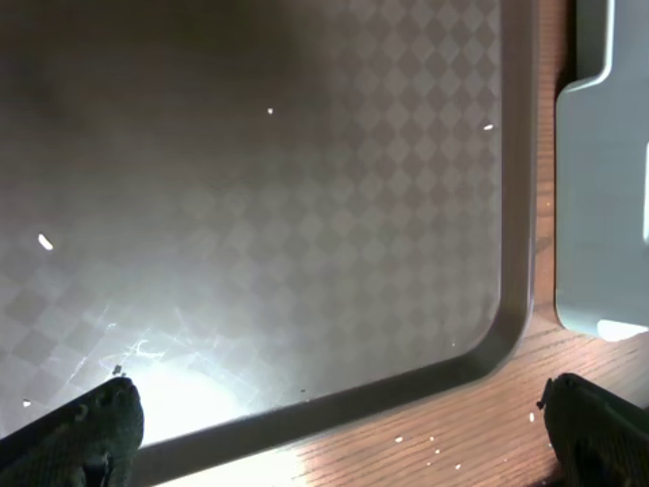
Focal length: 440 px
- I'm checking: the brown serving tray seen at (242, 203) further than 30 cm from the camera?
- no
- Let me know the depth of the spot at pixel (537, 199). Give it in centimeters.
- 29 cm
- which of the spot at pixel (22, 103) and the spot at pixel (530, 187) does the camera see from farther away
- the spot at pixel (530, 187)
